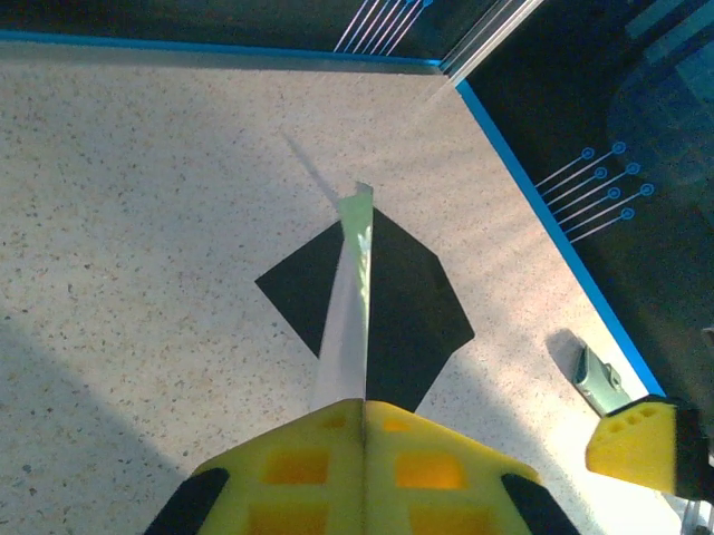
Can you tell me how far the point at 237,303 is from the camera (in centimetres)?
33.1

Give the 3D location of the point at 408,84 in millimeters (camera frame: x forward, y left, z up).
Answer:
(630, -76, 266)

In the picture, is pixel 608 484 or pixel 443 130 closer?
pixel 608 484

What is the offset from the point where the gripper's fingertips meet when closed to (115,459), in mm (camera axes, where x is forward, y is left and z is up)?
(154, 140, -77)

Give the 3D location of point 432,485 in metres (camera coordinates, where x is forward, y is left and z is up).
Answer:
(0.073, -0.013, -0.037)

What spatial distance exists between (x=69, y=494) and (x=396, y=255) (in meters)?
0.31

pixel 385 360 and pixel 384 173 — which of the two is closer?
pixel 385 360

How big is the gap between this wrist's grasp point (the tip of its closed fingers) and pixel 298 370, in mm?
252

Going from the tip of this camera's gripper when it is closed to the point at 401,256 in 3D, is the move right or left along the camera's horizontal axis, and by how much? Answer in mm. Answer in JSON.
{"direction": "right", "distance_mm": 42}

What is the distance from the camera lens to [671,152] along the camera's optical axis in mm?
600

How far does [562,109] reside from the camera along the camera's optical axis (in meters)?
0.68

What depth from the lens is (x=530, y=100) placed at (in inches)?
27.97

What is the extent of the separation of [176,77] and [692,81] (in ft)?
2.08

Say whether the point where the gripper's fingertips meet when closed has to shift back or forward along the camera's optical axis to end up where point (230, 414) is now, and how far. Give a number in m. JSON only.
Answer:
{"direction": "forward", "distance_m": 0.201}

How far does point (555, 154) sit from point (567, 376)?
0.37m

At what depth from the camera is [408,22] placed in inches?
23.66

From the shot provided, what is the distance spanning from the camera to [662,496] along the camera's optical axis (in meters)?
0.54

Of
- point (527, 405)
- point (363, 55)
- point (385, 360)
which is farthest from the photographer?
point (363, 55)

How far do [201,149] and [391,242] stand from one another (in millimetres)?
192

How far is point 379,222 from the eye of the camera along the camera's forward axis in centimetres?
42.7

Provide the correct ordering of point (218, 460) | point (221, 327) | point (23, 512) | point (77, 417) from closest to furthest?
point (218, 460) → point (23, 512) → point (77, 417) → point (221, 327)

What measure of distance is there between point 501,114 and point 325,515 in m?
0.80

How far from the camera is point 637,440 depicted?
0.27 meters

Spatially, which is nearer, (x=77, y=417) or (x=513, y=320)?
(x=77, y=417)

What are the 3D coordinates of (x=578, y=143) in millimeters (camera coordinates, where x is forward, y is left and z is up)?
(678, -348, 195)

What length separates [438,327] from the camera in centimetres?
43.3

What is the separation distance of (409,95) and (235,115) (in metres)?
0.30
